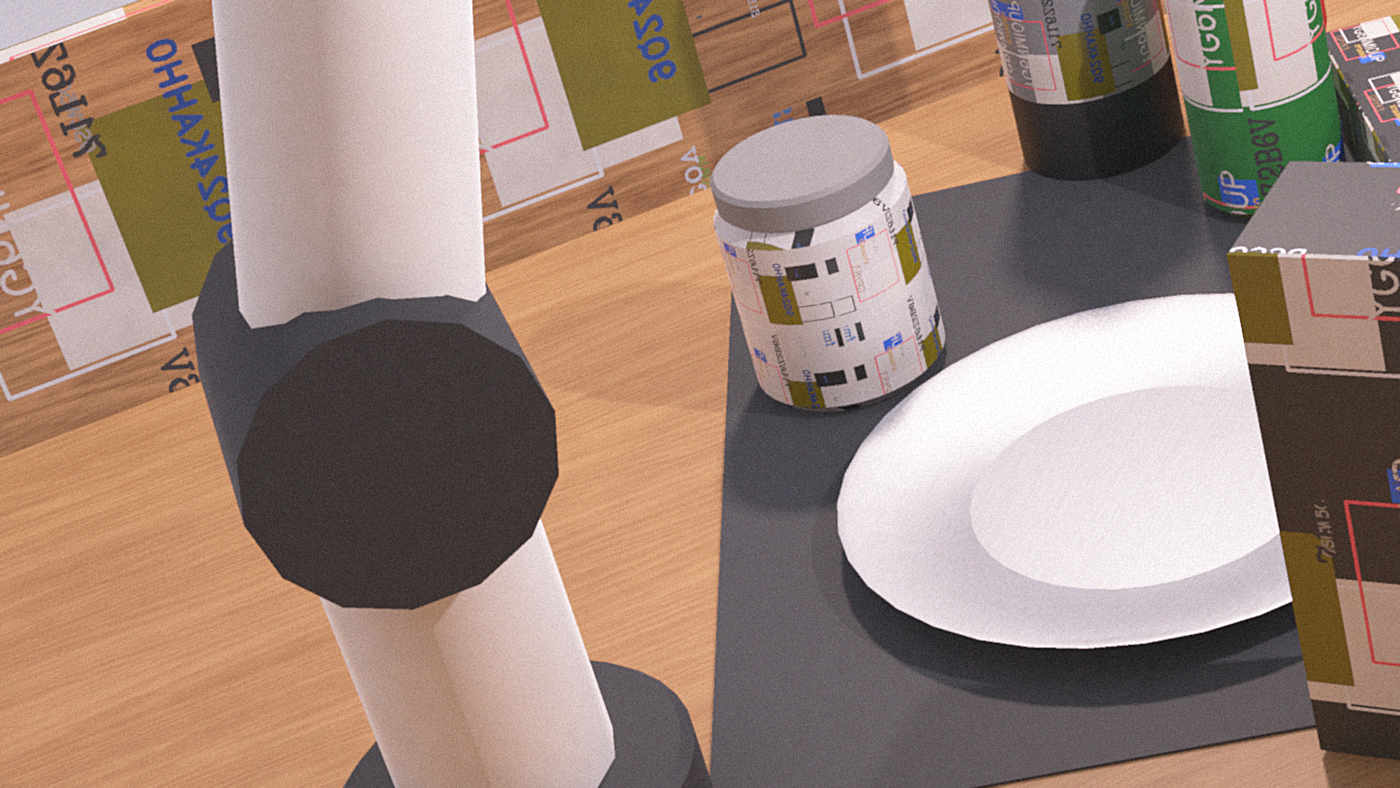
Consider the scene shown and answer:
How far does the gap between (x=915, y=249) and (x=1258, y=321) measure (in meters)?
0.340

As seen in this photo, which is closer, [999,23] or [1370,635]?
[1370,635]

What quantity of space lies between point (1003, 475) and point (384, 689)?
0.973ft

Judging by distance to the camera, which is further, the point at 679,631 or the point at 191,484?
the point at 191,484

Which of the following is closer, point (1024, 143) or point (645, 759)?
point (645, 759)

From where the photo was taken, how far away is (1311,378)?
0.860 metres

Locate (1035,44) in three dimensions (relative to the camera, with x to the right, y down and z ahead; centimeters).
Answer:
(15.0, -15.6, 129.0)

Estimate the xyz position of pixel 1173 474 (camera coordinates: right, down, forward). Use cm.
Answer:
(17.9, 3.1, 109.4)

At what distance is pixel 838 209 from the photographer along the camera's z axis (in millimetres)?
1154

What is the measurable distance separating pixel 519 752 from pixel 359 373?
16.0 cm

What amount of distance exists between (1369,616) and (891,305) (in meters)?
0.325

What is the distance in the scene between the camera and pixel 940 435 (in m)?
1.146

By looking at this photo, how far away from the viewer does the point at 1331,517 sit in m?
0.886

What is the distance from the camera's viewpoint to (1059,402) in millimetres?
1154

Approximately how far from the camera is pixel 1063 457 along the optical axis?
112.3 centimetres

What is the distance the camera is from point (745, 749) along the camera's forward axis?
102.4cm

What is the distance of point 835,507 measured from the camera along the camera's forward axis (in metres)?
1.142
